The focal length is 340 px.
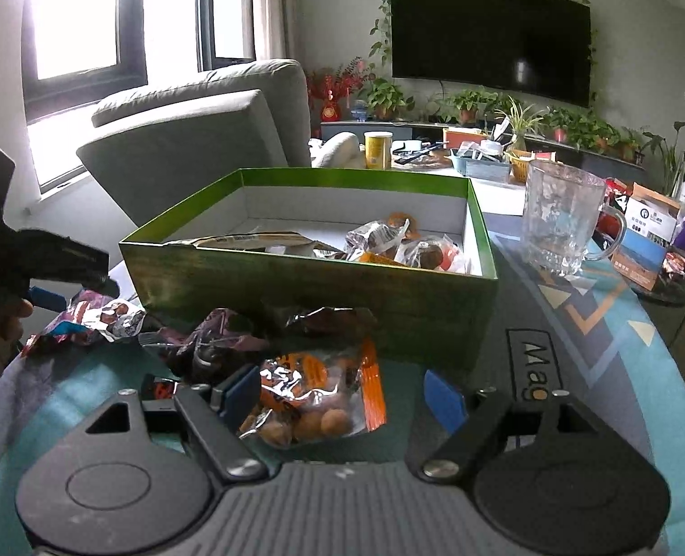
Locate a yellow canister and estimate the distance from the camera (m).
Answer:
[378, 149], 0.983 m

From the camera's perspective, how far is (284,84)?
0.61 meters

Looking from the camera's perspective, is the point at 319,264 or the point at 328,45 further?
the point at 328,45

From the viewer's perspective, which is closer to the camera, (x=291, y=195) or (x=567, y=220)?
(x=567, y=220)

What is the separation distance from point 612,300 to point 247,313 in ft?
1.09

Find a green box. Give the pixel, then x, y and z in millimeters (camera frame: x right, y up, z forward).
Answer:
(312,280), at (-17, -1, 195)

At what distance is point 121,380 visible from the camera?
19.5 centimetres

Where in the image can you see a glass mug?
[561, 221]

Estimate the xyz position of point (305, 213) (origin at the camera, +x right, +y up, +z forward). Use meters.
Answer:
(-0.045, 0.079, 0.405)

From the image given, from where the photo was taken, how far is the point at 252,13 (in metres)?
1.84

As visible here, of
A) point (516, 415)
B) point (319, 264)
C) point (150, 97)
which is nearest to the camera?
point (516, 415)

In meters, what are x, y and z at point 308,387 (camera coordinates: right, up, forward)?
(-0.017, -0.054, 0.159)

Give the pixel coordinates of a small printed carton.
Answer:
[646, 244]

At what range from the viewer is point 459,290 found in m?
0.17

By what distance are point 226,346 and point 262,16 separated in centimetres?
255.0

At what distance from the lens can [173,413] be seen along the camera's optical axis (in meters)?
0.08

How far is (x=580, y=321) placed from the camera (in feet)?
0.76

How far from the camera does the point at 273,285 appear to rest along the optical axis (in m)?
0.20

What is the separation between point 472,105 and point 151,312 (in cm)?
249.4

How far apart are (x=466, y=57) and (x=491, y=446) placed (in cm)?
272.1

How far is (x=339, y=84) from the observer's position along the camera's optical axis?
225.6 centimetres
